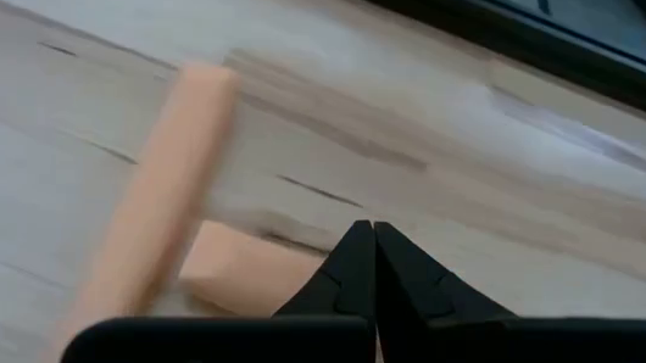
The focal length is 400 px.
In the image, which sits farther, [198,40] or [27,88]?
[198,40]

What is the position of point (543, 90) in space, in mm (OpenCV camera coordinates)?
(117, -48, 205)

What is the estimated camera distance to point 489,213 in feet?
0.492

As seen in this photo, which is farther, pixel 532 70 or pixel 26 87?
pixel 532 70

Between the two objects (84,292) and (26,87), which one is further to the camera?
(26,87)

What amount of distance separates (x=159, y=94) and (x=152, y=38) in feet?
0.114

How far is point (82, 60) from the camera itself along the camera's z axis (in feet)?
0.505

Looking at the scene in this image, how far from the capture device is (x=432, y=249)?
0.136m

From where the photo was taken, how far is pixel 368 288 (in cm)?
6.8

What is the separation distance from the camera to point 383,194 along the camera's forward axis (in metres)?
0.146

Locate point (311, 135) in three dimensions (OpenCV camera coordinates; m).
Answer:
(-0.004, -0.018, 0.155)

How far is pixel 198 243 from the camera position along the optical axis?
0.383 ft

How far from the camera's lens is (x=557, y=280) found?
0.456 feet

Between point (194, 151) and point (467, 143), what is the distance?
113mm

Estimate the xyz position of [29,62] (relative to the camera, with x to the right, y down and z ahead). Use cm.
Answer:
(-11.1, -4.5, 14.8)

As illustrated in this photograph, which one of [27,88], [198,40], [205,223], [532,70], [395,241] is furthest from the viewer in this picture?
[532,70]

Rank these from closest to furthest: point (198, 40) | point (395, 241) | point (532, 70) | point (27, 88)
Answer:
1. point (395, 241)
2. point (27, 88)
3. point (198, 40)
4. point (532, 70)

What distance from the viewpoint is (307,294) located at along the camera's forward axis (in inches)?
2.61

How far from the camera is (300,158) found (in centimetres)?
14.6

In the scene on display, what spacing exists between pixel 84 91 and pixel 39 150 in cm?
2.9

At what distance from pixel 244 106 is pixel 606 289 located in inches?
5.97

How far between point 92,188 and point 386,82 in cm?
12.9
